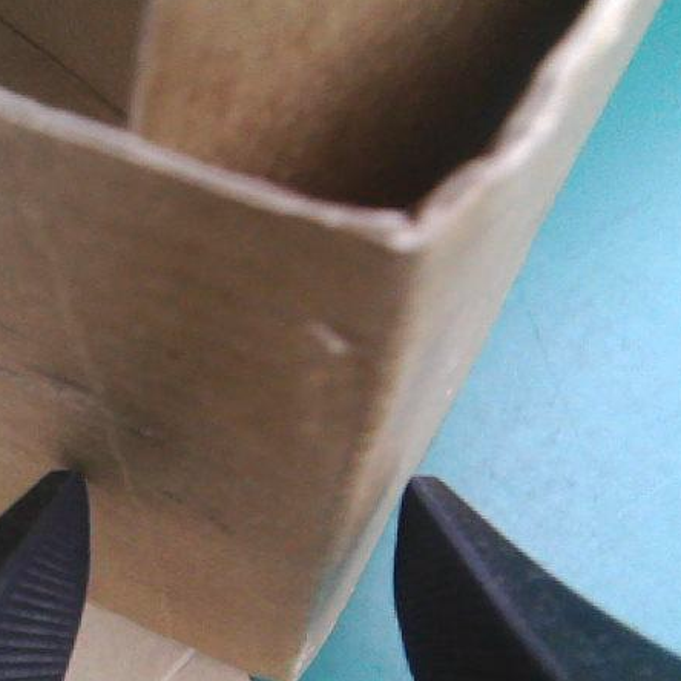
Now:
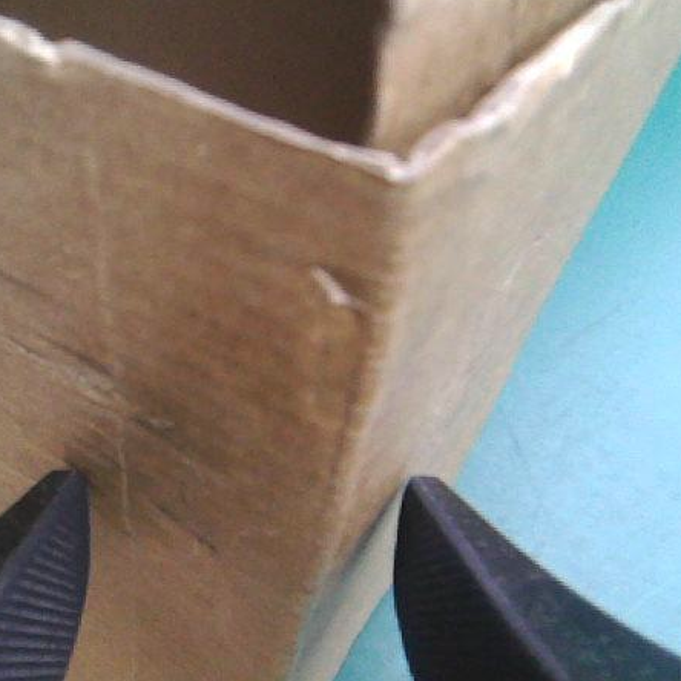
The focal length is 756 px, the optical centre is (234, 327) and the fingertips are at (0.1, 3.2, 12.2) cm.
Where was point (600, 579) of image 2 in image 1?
[614, 467]
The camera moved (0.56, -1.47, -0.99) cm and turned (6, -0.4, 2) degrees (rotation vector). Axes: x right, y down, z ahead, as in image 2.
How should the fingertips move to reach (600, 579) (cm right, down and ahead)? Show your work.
In image 1: (614, 467)
Lens distortion: too large to triangulate
Estimated depth ≈ 22.9 cm
Right of the camera ≈ 10.9 cm
Down from the camera ≈ 7.5 cm
Offset = (right, down, depth) - fingertips = (10.9, 7.5, 22.9) - (0.1, 3.2, 12.2) = (10.8, 4.3, 10.7) cm
Would the fingertips close on that exact spot? no
